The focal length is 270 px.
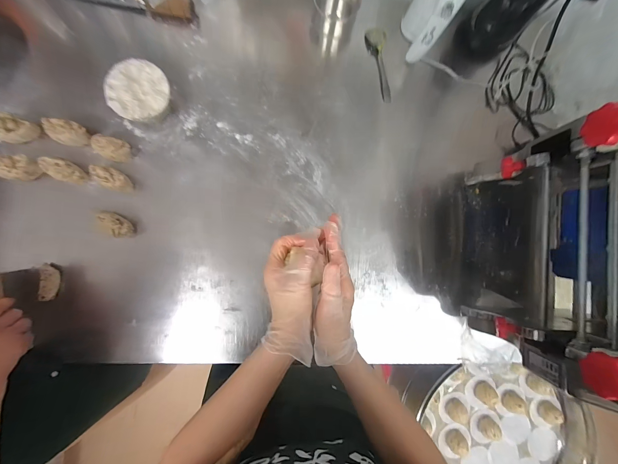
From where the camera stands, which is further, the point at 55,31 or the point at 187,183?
the point at 55,31

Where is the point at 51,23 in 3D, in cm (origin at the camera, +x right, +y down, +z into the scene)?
(-57.3, -46.4, 60.1)

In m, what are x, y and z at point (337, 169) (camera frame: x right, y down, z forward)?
(0.063, -0.135, 0.583)

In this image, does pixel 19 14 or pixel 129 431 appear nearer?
pixel 19 14

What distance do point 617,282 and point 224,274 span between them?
1.957 ft

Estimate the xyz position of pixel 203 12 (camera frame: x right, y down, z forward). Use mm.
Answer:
(-221, -460, 568)

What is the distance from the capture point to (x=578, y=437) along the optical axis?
76.3 cm

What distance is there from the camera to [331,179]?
0.58 m

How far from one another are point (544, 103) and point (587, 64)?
9.0cm

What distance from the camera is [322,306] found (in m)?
0.32

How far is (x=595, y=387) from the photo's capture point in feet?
0.95

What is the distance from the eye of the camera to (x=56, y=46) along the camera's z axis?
0.62 m

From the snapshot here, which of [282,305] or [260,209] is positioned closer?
[282,305]

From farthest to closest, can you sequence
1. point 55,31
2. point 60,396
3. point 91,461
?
point 91,461
point 55,31
point 60,396

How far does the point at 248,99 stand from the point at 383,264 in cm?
45.0

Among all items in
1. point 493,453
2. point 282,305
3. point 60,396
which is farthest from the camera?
point 493,453

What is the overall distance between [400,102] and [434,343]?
65.3 cm

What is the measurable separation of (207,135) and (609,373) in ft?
2.24

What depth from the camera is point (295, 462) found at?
27.7cm

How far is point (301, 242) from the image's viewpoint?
13.83 inches

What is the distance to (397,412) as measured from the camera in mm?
338

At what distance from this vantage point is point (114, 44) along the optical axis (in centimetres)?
69.5

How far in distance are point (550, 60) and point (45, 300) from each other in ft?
3.90
